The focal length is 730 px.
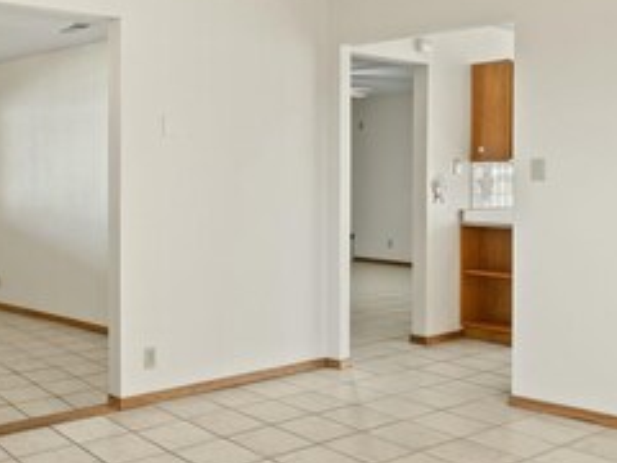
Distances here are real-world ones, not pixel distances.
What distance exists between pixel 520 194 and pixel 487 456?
1.55m

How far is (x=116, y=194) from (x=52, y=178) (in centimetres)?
272

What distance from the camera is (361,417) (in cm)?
418

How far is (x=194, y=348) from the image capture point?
446 centimetres

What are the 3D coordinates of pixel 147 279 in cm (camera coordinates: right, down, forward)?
(-94, 28, 416)

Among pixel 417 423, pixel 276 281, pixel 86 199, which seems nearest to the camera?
pixel 417 423

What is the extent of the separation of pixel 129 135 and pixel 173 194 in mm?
468

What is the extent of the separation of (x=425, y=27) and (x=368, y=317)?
3323 millimetres

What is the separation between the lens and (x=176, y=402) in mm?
4260

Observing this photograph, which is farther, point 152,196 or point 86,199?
point 86,199

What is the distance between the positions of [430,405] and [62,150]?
3.78 metres

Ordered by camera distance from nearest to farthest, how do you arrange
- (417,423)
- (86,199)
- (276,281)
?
(417,423), (276,281), (86,199)

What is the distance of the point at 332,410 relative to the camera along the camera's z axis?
14.1 feet

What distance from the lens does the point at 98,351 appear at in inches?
212

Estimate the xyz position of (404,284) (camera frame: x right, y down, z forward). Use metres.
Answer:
(1.08, 0.64, 9.63)

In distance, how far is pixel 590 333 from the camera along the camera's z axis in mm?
4403

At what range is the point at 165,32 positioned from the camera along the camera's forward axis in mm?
4189

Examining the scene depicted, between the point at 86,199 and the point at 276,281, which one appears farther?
the point at 86,199

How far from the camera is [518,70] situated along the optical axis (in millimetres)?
4539

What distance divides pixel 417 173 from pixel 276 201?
5.47ft

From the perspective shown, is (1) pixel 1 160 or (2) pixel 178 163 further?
(1) pixel 1 160

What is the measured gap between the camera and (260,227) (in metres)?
4.85

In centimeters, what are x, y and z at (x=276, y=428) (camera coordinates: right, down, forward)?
(-20, 102, 391)
